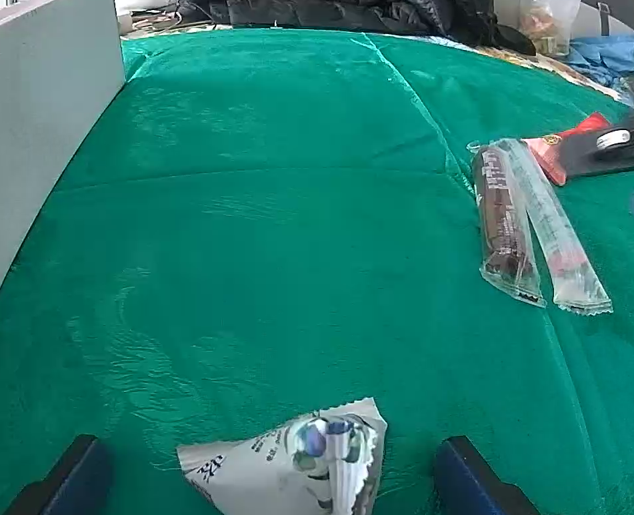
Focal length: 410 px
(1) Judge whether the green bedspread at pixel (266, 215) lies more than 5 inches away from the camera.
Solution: Yes.
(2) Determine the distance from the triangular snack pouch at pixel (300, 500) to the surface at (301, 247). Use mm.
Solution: 112 millimeters.
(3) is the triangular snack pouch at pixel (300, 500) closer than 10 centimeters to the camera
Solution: Yes.
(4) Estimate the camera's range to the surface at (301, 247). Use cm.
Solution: 17.2 centimeters.
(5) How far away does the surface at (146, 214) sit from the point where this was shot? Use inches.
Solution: 7.1 inches.
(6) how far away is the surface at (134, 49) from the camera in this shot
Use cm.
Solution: 39.8 centimeters.
